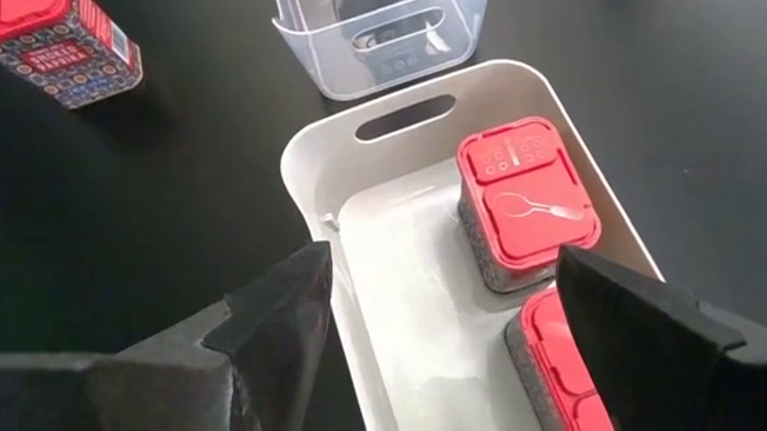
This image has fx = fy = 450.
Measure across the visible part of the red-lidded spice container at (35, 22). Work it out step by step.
True span ≈ 7.0 cm
Opposite edges: (17, 74), (91, 2)
Span in pixels = √((91 - 17)² + (74 - 2)²) = 103 px
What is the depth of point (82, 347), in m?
0.270
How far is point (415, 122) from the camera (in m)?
0.307
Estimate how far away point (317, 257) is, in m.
0.095
